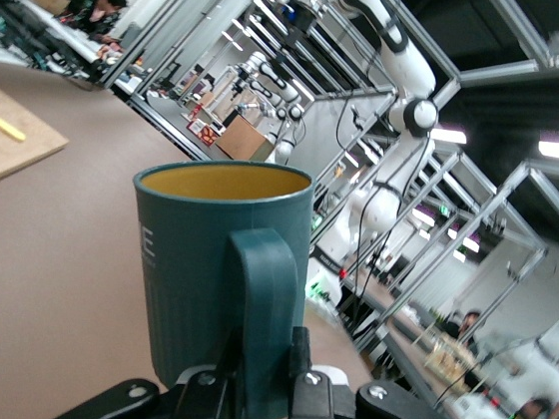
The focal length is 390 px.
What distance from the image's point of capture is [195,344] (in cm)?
14.9

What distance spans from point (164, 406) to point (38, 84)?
112.1cm

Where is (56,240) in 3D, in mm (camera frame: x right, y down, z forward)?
(-280, 39, 494)

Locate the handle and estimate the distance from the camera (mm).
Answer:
(265,288), 122 mm

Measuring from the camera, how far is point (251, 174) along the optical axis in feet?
0.648

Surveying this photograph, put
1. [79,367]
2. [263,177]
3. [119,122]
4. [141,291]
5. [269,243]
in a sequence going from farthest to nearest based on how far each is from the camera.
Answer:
1. [119,122]
2. [141,291]
3. [79,367]
4. [263,177]
5. [269,243]

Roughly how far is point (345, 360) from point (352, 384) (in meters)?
0.107

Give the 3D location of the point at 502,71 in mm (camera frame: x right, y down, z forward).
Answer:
(1030, -639, 1726)

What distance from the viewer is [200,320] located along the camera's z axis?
14.5cm

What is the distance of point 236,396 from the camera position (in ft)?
0.425

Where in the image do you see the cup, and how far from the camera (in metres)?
[195, 257], 0.136 metres

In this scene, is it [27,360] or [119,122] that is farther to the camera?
[119,122]

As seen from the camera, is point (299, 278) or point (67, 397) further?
point (67, 397)

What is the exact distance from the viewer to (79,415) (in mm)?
102

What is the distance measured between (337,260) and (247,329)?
1089 millimetres

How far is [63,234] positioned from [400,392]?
0.516 meters

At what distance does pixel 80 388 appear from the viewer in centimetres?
34.2

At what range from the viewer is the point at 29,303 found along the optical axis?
14.92 inches

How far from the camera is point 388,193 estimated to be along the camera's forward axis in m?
1.149
